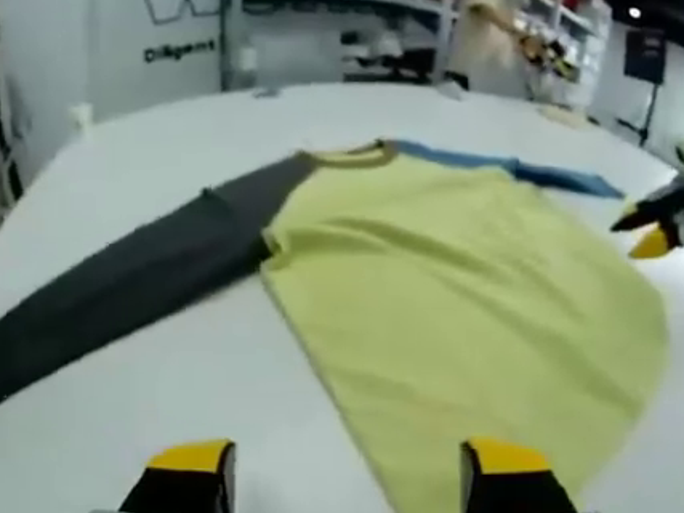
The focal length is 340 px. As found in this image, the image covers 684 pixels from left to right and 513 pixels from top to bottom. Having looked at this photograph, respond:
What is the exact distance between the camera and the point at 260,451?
0.166m

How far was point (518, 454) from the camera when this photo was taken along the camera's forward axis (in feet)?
0.277

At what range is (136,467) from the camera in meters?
0.144

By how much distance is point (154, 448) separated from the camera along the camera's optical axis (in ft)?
0.515

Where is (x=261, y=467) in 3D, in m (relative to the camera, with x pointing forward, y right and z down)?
(0.158, -0.045, 0.115)

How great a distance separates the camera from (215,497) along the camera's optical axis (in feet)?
0.206

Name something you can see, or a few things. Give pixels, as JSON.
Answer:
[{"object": "white table", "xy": [149, 375]}]

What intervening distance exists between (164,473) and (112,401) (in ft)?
0.525

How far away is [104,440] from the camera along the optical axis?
15.3 centimetres

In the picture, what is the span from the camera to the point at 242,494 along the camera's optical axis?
0.142m

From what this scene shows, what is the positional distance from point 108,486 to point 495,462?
0.202 meters

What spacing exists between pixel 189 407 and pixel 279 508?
87 mm

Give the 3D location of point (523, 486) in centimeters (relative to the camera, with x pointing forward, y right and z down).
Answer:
(6.6, 4.9, 6.0)

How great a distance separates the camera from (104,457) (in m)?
0.143
